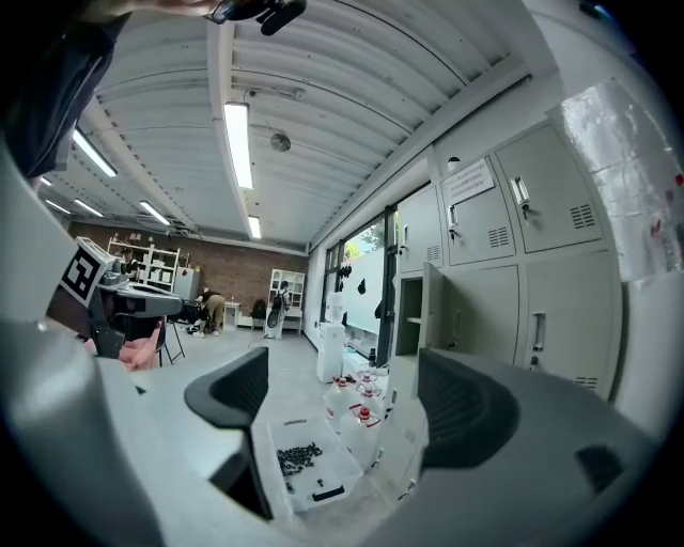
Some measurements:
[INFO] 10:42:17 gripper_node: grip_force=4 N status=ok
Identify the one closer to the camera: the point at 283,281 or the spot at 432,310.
The spot at 432,310.
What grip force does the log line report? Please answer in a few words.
4 N
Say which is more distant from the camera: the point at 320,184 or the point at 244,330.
The point at 244,330.
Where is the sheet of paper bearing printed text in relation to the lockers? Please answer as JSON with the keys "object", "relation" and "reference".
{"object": "sheet of paper", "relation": "on", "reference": "upper locker door"}
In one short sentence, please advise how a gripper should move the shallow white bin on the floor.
Grasp it firmly by the rim and keep it level so that the small dark pieces inside do not spill.
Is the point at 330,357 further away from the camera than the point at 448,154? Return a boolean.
True
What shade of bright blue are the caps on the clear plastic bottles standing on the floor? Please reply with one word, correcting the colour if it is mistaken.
Red
